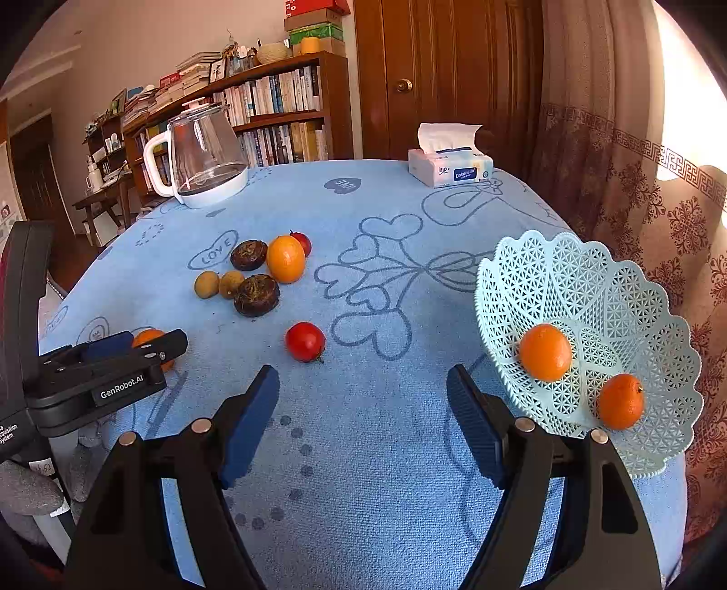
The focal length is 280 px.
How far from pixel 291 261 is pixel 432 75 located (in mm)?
1171

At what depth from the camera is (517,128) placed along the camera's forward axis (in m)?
0.909

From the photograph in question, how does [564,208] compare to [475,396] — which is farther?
[564,208]

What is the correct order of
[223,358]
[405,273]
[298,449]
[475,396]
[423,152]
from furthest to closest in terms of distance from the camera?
[423,152] → [405,273] → [223,358] → [298,449] → [475,396]

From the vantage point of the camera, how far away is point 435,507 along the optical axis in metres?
0.113

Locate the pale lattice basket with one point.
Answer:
(636,291)

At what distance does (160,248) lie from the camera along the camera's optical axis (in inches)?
13.18

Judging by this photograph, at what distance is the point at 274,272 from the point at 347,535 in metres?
0.217

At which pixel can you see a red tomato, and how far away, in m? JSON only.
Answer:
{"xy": [305, 341], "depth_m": 0.184}

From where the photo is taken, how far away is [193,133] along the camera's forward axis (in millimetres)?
370

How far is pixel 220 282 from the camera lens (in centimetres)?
24.4

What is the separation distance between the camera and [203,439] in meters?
0.064

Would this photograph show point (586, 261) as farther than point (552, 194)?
No

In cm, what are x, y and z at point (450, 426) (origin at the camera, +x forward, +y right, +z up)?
(15.1, 5.5, -7.9)

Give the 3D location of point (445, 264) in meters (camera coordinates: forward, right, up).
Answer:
(0.267, 0.084, 0.032)

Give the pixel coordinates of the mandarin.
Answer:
[148, 337]

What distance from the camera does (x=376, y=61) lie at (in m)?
0.897

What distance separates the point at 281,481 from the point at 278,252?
0.610 ft

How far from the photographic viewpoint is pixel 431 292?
0.781 feet

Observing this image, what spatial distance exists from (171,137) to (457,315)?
1.788 ft
